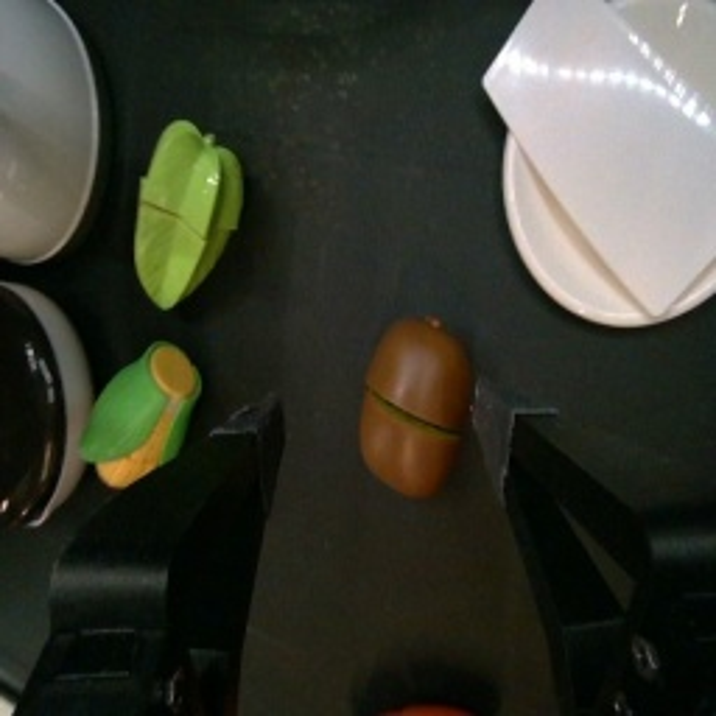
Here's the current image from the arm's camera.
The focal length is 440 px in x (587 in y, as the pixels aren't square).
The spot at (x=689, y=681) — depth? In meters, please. 0.063 meters
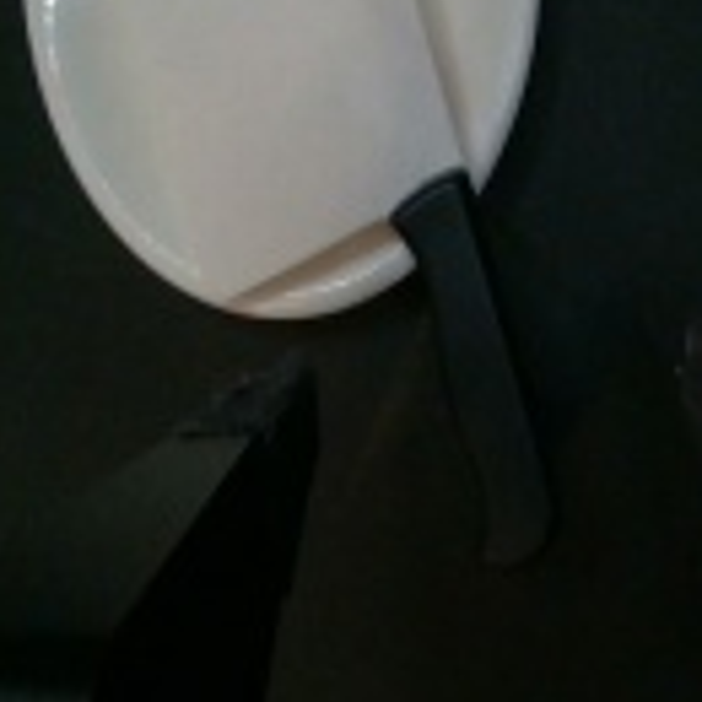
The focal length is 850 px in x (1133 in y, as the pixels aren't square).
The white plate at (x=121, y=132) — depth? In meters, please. 0.180 meters
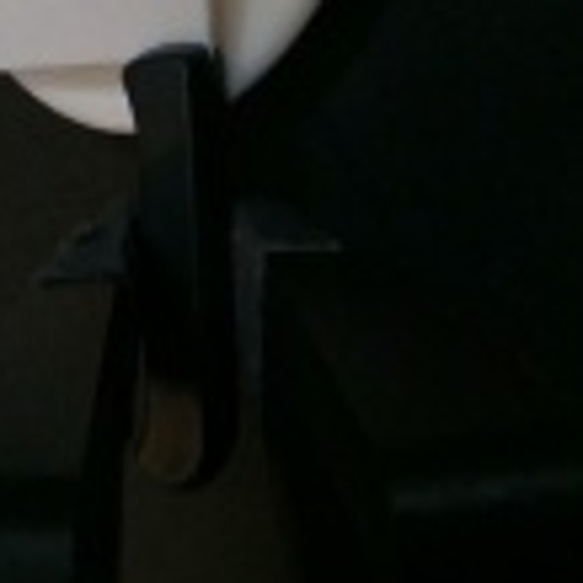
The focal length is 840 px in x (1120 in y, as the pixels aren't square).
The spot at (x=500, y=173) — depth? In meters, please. 0.138 meters
